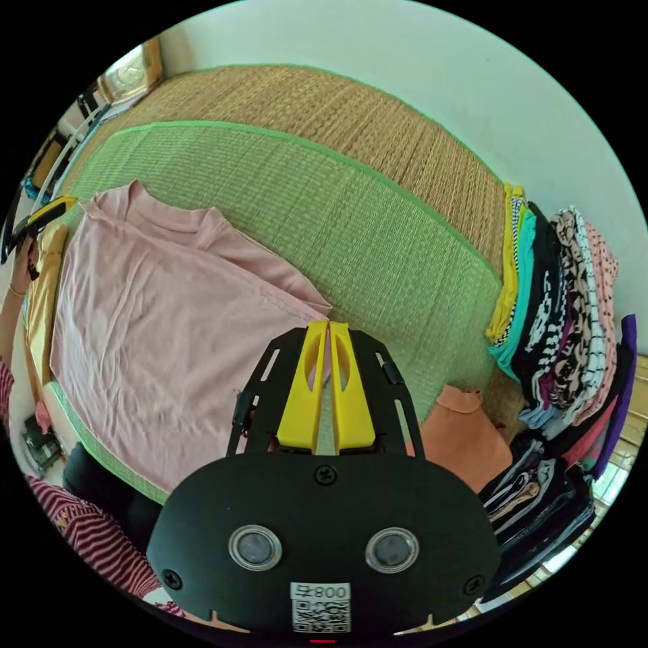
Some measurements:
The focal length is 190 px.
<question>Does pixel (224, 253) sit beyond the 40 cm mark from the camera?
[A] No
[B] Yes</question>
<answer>[A]</answer>
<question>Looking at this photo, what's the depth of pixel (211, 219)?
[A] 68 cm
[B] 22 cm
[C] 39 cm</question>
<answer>[B]</answer>
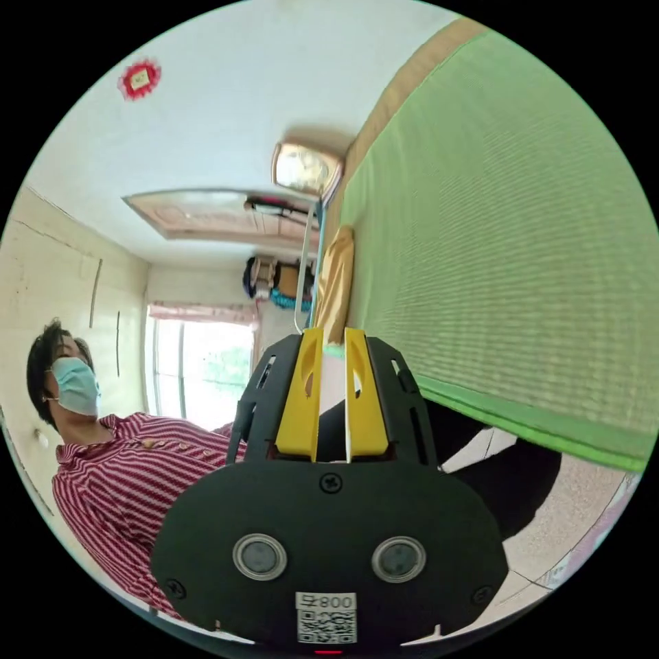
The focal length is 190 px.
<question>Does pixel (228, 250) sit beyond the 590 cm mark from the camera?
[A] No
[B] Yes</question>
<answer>[A]</answer>
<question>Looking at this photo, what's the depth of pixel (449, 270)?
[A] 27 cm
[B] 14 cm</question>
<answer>[A]</answer>
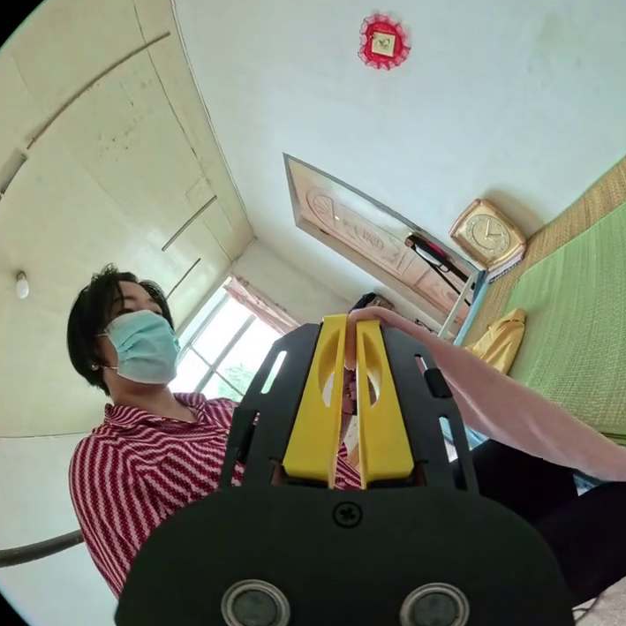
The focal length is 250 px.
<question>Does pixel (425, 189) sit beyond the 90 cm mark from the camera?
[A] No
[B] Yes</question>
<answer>[B]</answer>
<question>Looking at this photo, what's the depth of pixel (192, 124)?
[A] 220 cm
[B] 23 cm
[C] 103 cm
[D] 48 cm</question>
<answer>[A]</answer>
